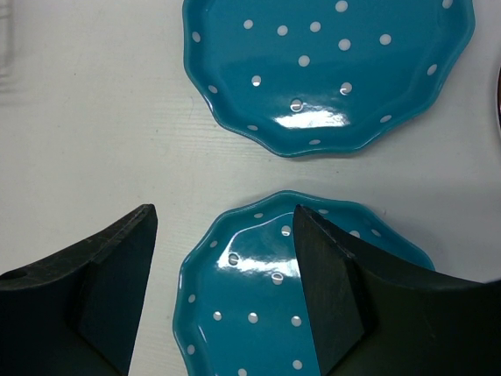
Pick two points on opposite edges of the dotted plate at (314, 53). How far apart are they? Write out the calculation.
Physical size ~ 18.4 cm
Edges: (185, 56), (458, 56)
Apparent size = 458 - 185 = 273 px
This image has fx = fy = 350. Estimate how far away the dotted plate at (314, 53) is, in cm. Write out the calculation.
Depth = focal length * physical size / apparent size = 350 * 18.4 / 273 = 23.6 cm
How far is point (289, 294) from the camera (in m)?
0.26
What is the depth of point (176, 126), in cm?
29.5
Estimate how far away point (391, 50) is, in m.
0.23
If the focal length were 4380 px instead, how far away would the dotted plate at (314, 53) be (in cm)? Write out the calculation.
Depth = focal length * physical size / apparent size = 4380 * 18.4 / 273 = 295.2 cm
